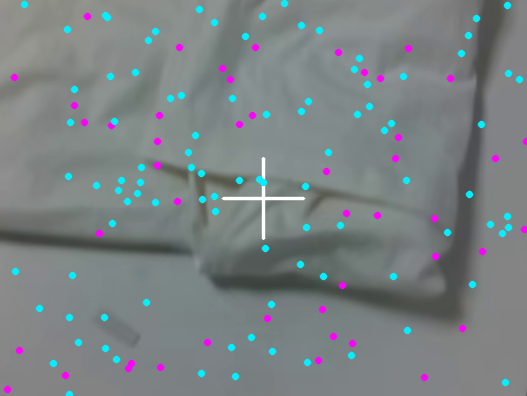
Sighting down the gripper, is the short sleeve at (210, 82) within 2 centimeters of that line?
Nope.

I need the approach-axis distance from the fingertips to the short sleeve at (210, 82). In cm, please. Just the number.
34.2

